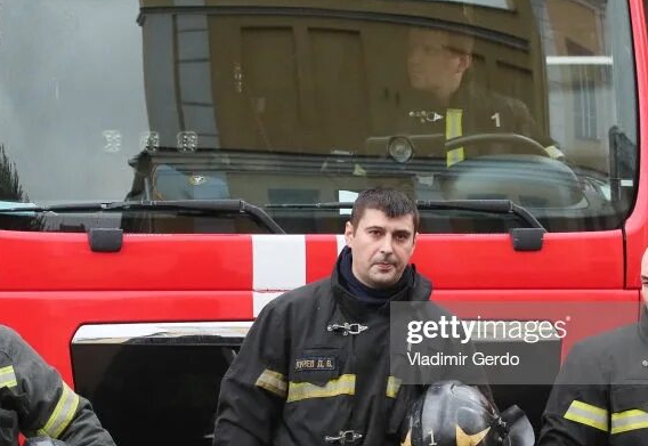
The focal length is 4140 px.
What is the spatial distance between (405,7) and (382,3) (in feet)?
0.24

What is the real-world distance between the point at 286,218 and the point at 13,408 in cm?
214

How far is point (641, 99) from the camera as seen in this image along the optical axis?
12.7 metres

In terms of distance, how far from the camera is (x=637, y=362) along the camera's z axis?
36.2 ft

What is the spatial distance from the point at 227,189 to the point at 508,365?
98 cm

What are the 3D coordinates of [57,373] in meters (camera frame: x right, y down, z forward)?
(-0.66, 0.38, 10.31)

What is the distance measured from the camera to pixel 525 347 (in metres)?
12.2

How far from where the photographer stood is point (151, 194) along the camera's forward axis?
39.3 feet

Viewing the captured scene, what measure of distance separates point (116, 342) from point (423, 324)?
128cm

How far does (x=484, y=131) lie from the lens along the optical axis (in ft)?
40.6

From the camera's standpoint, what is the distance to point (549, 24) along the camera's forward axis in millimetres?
12646

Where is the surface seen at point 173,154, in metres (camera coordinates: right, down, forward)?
(-0.44, -0.20, 12.06)

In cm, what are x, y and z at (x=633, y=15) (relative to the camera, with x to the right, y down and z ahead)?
(95, -64, 1275)

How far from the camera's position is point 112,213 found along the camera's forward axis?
11897 mm

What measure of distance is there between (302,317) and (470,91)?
1.76 metres

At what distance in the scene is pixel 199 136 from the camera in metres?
12.1

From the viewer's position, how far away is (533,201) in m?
12.4

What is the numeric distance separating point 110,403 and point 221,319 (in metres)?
0.40
